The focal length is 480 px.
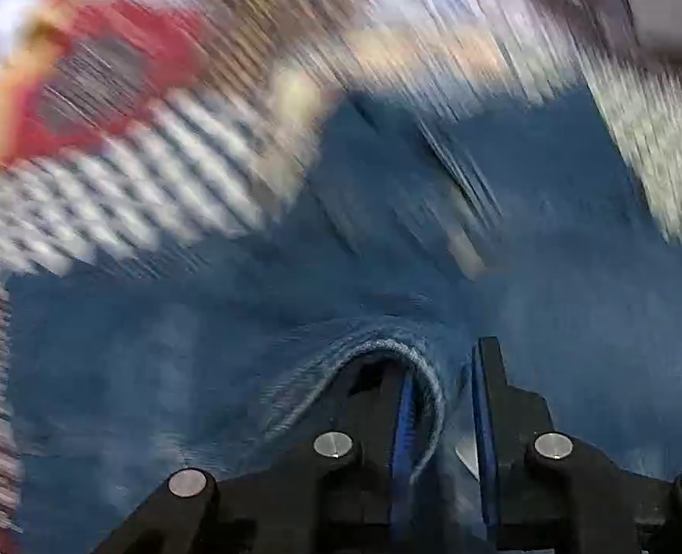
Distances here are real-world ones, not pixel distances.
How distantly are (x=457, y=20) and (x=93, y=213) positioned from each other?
33.6 centimetres

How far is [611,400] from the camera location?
0.690ft

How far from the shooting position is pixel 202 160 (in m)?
0.291

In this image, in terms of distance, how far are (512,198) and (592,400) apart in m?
0.115

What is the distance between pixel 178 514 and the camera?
0.065m

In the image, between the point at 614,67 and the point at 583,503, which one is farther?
the point at 614,67

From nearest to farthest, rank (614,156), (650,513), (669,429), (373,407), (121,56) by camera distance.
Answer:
(650,513), (373,407), (669,429), (614,156), (121,56)

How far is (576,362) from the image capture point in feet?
0.708

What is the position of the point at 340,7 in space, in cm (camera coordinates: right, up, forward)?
(-1.1, 25.9, 41.5)

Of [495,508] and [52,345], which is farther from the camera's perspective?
[52,345]

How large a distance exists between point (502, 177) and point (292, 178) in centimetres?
12.3

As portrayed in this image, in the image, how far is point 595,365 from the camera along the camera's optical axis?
21.6 centimetres

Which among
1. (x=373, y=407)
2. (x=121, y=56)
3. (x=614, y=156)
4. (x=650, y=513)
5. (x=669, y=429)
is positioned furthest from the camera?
(x=121, y=56)

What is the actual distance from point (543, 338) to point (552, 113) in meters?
0.137

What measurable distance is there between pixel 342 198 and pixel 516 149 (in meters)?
0.102

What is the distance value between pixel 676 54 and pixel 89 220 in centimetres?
218.6

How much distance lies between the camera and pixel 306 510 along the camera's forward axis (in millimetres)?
67

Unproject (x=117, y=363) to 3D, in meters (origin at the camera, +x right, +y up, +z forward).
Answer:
(-0.118, -0.046, 0.228)

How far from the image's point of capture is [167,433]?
0.211m

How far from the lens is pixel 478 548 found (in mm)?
180

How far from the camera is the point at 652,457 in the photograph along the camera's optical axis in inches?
7.77

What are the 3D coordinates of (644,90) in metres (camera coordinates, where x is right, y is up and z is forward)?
(0.294, 0.184, 0.378)

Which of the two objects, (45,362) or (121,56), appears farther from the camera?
(121,56)
